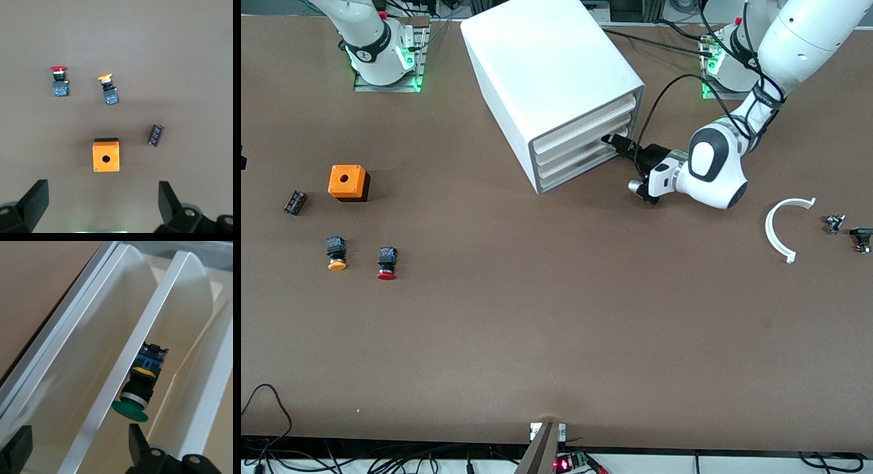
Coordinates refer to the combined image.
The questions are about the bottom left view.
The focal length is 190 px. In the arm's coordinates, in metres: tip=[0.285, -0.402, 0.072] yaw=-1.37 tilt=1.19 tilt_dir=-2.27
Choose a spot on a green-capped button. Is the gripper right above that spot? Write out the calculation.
Green-capped button: at (137, 386)
Where the gripper would land: (37, 401)
Gap right in the picture ~ 0.070 m
Gap up in the picture ~ -0.004 m
Picture right, in the arm's axes = (cos(yaw), sin(yaw)) = (cos(-1.37), sin(-1.37)) = (0.199, -0.980)
Picture up, in the arm's axes = (-sin(yaw), cos(yaw)) = (0.980, 0.199)
Move = gap right * picture right + gap up * picture up = 0.070 * (0.199, -0.980) + (-0.004) * (0.980, 0.199) = (0.010, -0.069) m
Goal = tip + move = (0.285, -0.402) + (0.010, -0.069) = (0.295, -0.471) m
Distance to move = sqrt(0.010**2 + (-0.069)**2) = 0.070 m
Lined up (within 0.02 m)? 0.070 >= 0.02, so no
